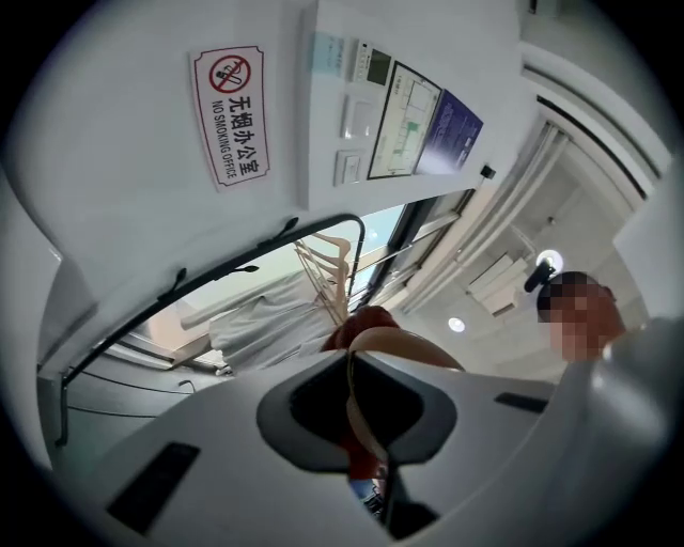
point (220, 213) depth estimate ... 0.28 metres
spatial distance point (479, 196) to point (480, 335) ... 4.05 metres
estimated depth of point (480, 335) ... 3.86 metres
point (490, 214)-point (457, 147) closer to camera ... point (457, 147)
nearer item, point (479, 196) vs point (461, 327) ... point (479, 196)
point (423, 229) depth ... 2.14 metres
estimated 3D distance, point (423, 229) to point (461, 327) ... 3.92 metres
point (457, 147) to point (220, 213) dist ... 0.89 metres
